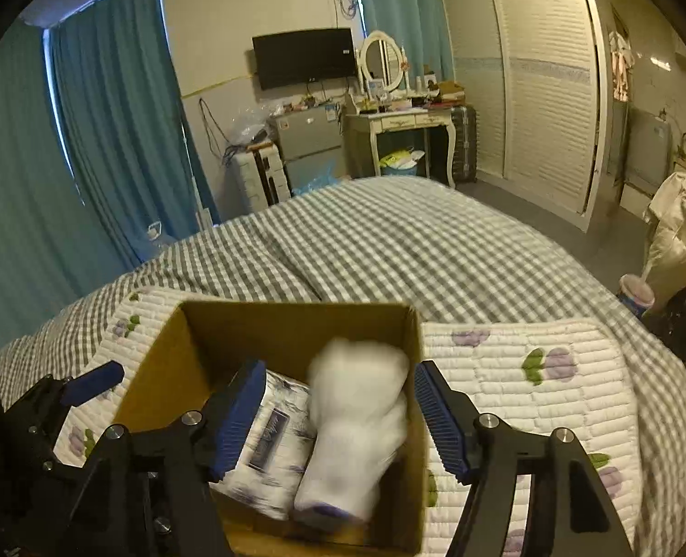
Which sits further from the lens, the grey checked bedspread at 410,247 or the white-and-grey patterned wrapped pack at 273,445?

grey checked bedspread

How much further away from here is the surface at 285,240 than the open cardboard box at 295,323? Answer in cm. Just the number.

25

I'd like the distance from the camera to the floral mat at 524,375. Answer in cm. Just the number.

24

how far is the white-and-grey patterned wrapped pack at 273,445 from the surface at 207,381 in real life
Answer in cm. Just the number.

13

